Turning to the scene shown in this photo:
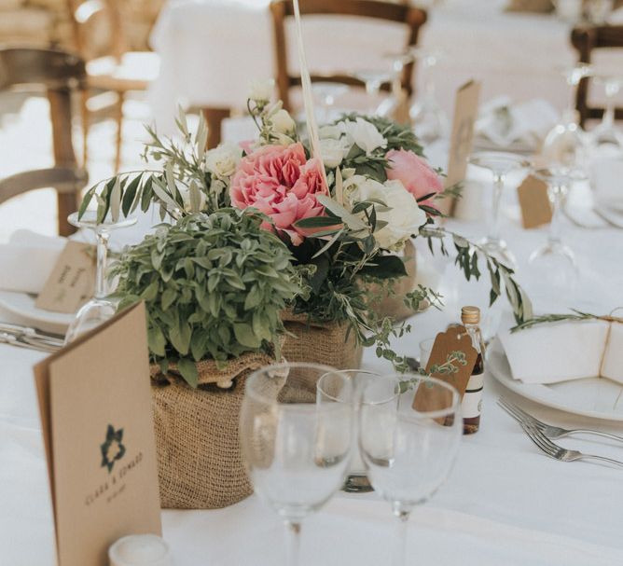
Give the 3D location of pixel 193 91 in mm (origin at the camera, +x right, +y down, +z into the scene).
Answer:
(-441, -714, 3092)

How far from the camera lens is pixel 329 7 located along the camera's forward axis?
2.63 metres

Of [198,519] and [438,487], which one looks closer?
[438,487]

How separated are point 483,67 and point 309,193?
2724 mm

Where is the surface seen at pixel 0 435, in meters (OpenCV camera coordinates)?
(-0.31, 0.15, 0.82)

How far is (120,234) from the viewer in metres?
1.45

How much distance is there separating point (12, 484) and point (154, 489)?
185 mm

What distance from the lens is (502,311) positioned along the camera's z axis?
1104 millimetres

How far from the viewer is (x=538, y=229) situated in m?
1.69

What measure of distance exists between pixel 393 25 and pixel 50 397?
118 inches

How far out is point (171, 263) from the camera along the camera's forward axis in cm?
67

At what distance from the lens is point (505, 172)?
1.17 metres

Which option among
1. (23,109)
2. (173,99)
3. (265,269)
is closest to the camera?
(265,269)

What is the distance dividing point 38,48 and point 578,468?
1.51m

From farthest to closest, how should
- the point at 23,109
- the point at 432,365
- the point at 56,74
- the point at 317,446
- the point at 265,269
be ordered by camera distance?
the point at 23,109 > the point at 56,74 > the point at 432,365 > the point at 265,269 > the point at 317,446

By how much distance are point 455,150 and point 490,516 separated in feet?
2.72

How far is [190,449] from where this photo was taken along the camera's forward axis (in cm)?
71

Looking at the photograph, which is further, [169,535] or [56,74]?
[56,74]

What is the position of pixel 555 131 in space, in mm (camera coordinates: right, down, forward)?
(569, -353, 1933)

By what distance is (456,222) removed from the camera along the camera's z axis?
169cm

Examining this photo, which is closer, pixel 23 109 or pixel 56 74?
pixel 56 74

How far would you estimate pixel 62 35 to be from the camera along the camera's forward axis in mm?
6547

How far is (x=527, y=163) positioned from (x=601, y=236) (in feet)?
2.01
